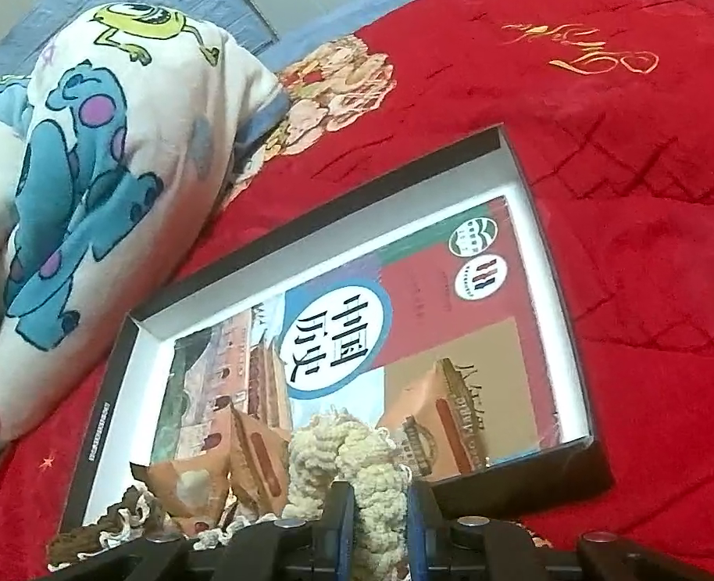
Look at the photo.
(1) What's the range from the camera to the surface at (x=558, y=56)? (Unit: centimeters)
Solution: 41.3 centimetres
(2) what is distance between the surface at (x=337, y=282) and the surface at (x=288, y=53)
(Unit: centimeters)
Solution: 64.6 centimetres
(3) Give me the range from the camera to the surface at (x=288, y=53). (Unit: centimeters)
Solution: 88.2 centimetres
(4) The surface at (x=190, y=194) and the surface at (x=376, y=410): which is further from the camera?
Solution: the surface at (x=190, y=194)
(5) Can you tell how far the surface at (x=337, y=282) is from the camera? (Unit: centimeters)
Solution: 36.8 centimetres
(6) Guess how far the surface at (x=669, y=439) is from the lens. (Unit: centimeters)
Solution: 19.0 centimetres
